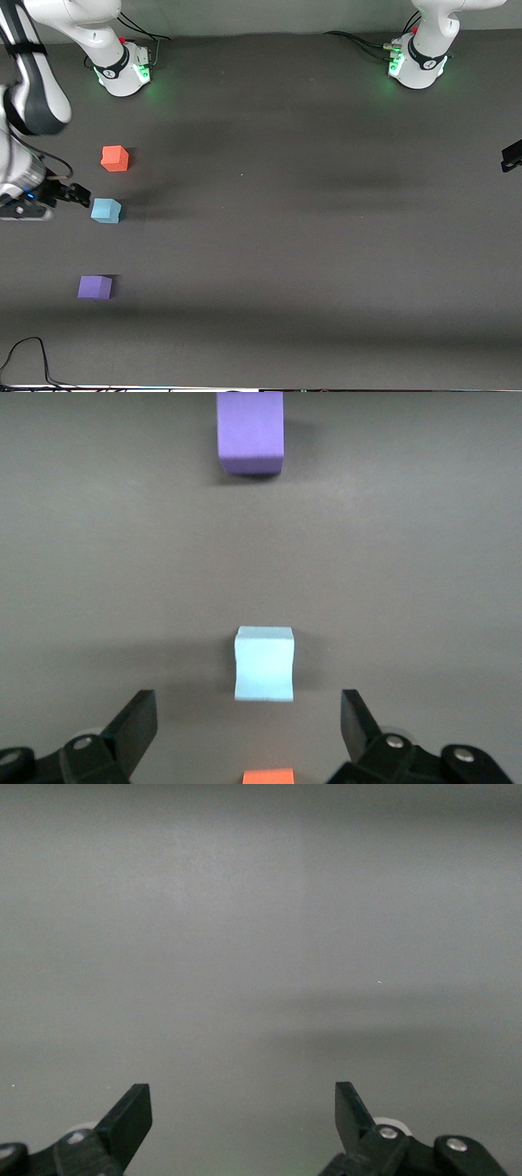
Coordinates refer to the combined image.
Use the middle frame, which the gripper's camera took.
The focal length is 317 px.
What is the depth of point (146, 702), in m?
0.141
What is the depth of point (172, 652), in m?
0.369
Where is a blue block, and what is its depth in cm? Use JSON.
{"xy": [263, 662], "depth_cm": 30.7}
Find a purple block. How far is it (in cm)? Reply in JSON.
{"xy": [251, 433], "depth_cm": 29.4}
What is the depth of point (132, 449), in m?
0.351
